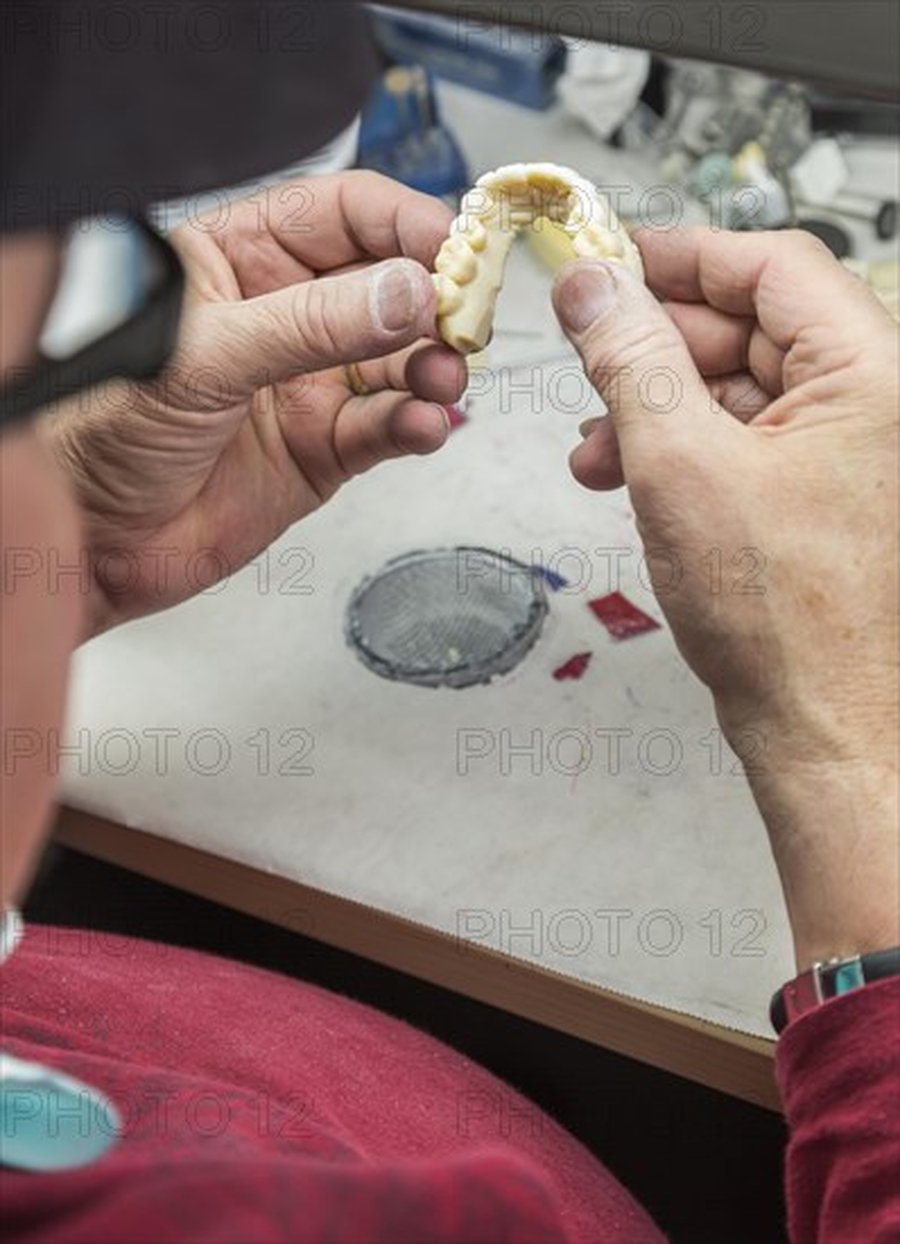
I need the width of the dental arch model. Use centimetres. Answer in a sentence.
The breadth of the dental arch model is about 5.7 cm.

Estimate the physical length of the gray circular mold located at <446, 616> from the picture. Use centimetres. Answer in a sentence.
Physically, the gray circular mold located at <446, 616> is about 6.9 cm in length.

What's the length of the vector from the dental arch model located at <498, 234> to the gray circular mold located at <446, 616>? Use centimetres. Answer in a sentence.
The distance of the dental arch model located at <498, 234> from the gray circular mold located at <446, 616> is about 14.8 cm.

